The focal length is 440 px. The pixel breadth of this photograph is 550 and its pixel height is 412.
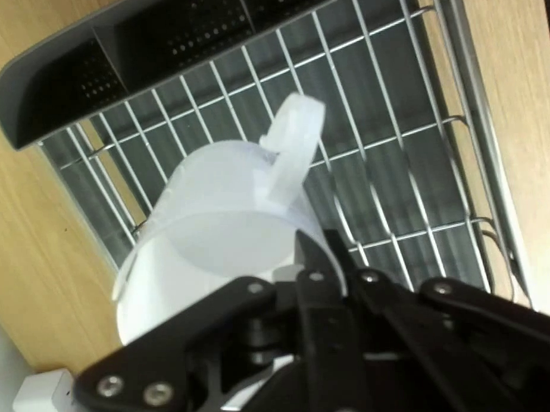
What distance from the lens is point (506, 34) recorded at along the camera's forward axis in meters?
0.37

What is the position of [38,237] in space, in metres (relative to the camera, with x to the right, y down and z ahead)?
(-0.306, 0.041, 0.545)

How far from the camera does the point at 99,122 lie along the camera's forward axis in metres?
0.41

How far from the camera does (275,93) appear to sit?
0.38 metres

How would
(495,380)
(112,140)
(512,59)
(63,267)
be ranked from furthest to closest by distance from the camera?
(63,267) → (112,140) → (512,59) → (495,380)

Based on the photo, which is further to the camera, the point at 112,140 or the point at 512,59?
the point at 112,140

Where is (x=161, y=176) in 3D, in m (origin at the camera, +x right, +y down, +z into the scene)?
(-0.116, -0.030, 0.438)

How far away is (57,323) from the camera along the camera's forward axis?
23.95 inches

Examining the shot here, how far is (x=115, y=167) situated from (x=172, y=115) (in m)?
0.08

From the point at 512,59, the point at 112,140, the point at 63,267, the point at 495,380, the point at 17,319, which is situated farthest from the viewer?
the point at 17,319

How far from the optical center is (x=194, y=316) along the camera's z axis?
106 millimetres

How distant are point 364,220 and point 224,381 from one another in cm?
33.0

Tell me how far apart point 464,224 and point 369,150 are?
0.354 ft

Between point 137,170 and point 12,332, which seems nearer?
point 137,170

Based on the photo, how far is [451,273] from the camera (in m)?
0.43

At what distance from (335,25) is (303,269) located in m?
0.27

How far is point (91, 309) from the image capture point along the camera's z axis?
0.59 m

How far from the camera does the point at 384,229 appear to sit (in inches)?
16.76

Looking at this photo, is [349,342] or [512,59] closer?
[349,342]

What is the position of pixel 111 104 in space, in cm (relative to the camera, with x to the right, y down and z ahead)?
(-11.3, -7.0, 29.3)

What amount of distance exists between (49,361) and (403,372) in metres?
0.70

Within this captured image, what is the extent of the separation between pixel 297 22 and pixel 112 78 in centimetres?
17.2

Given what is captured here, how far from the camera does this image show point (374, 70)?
363mm
